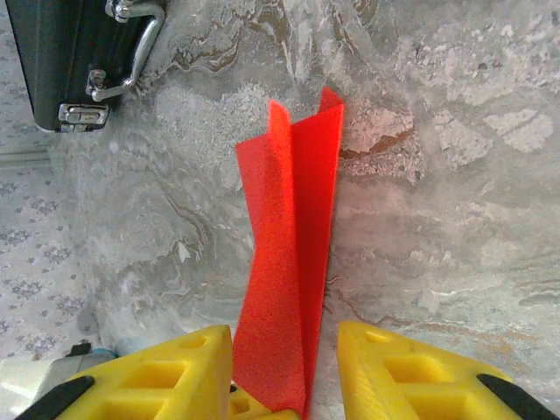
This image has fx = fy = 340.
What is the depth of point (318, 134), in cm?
15.1
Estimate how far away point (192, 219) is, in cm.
26.9
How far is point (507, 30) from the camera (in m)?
0.096
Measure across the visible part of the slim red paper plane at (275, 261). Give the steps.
Real size: about 14.9 cm
Endpoints: (261, 401), (290, 125)
Size in the image = sqrt((290 - 261)^2 + (401 - 125)^2) = 278 px
